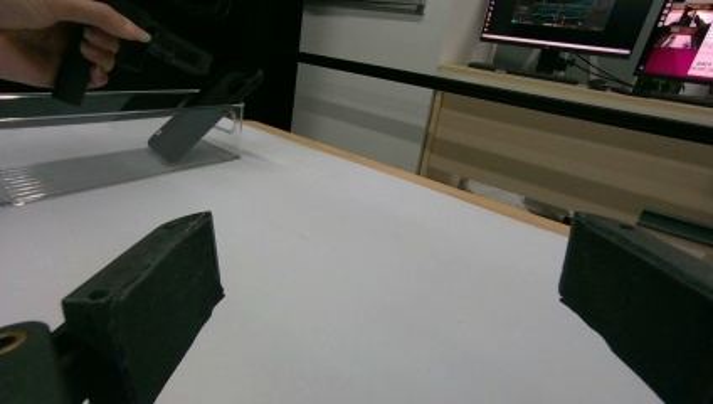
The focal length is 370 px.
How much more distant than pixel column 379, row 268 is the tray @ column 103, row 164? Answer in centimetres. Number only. 6.0
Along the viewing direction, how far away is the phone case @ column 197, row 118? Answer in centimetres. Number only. 42.1
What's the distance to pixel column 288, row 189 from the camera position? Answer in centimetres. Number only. 42.5
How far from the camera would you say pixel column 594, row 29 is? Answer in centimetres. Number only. 146.3
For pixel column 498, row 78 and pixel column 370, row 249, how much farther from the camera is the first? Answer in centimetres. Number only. 102.4
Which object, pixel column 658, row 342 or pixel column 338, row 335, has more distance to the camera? pixel column 338, row 335
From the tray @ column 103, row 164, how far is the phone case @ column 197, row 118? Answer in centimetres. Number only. 10.8
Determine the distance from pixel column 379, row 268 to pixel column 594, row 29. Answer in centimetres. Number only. 167.5
